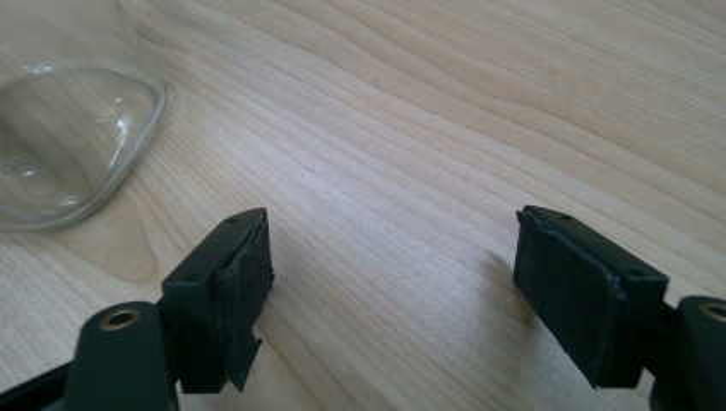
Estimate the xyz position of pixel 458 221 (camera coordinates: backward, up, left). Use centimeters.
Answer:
(-11.5, -0.5, -3.0)

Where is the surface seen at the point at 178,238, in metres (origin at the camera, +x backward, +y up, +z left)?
(-0.112, -0.010, 0.056)

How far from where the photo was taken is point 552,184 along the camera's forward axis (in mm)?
122

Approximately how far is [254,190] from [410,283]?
0.058 m

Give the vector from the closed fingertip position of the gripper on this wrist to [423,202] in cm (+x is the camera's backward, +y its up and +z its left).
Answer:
(-0.6, 0.7, -1.1)

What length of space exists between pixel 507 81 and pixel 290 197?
9.7cm

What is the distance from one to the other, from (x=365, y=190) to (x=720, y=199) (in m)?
0.114

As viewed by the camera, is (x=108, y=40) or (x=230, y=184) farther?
(x=108, y=40)

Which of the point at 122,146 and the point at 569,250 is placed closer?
the point at 569,250

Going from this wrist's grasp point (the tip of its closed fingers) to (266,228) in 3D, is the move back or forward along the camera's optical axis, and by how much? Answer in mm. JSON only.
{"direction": "back", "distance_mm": 23}

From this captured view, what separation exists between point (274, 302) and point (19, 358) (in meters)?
0.066

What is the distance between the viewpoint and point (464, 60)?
6.01 inches

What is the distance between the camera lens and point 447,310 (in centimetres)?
10.2

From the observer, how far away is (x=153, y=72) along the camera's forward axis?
147mm

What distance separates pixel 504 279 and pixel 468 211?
2.3 cm

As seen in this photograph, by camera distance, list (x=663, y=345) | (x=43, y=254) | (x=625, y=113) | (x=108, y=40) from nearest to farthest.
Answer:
(x=663, y=345), (x=43, y=254), (x=625, y=113), (x=108, y=40)

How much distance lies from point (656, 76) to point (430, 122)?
96 mm

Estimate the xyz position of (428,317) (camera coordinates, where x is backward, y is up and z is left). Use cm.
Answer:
(-10.1, -3.1, -1.8)

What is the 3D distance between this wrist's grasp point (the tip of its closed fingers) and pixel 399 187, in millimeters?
16

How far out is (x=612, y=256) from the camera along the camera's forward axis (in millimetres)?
66

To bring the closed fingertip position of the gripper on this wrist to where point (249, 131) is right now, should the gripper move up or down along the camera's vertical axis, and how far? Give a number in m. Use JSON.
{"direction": "up", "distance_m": 0.033}

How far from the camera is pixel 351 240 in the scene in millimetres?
112

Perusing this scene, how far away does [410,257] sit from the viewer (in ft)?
0.359

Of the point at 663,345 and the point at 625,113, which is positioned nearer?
the point at 663,345

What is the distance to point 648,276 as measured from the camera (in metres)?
0.060

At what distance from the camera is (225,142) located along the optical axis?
0.430ft

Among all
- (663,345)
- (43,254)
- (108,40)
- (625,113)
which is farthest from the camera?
(108,40)
